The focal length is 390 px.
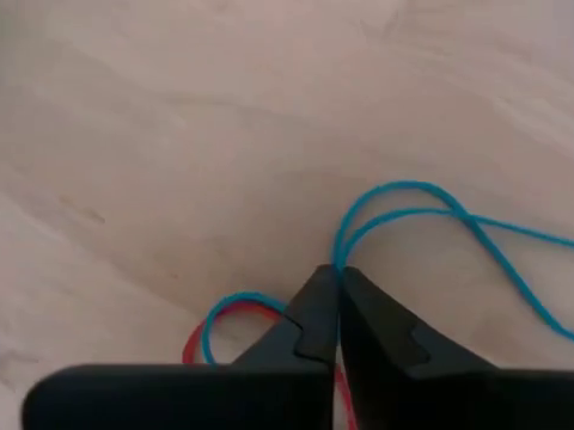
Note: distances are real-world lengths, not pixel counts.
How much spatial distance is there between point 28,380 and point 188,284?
55 millimetres

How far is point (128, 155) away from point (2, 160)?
36mm

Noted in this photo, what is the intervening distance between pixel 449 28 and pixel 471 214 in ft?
0.168

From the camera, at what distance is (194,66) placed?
108 millimetres

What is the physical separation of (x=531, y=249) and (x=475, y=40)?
2.35 inches

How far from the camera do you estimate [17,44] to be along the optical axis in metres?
0.110

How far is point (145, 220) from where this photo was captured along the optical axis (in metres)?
0.111

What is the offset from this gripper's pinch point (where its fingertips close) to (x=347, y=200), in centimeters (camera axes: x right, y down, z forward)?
(0.1, -2.3, -0.1)

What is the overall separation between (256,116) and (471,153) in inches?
2.36

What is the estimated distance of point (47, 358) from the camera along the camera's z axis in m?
0.114

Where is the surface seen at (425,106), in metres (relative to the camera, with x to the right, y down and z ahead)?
(0.038, -0.030, 0.104)

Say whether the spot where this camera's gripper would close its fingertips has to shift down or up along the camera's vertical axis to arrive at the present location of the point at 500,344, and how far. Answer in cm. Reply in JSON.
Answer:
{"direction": "down", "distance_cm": 1.8}

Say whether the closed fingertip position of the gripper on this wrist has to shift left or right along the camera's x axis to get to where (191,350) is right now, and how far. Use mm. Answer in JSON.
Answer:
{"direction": "left", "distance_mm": 43}

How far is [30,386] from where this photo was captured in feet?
0.378

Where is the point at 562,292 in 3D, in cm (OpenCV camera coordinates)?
(7.7, 2.2, 10.5)

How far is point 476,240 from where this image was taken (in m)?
0.105

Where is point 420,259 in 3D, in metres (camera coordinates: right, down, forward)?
(0.037, 0.013, 0.107)

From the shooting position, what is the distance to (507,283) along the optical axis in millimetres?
105

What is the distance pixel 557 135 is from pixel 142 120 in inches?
4.51

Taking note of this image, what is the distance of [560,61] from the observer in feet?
0.333

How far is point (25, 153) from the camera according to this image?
11.2cm

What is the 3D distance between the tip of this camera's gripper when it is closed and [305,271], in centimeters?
1.1
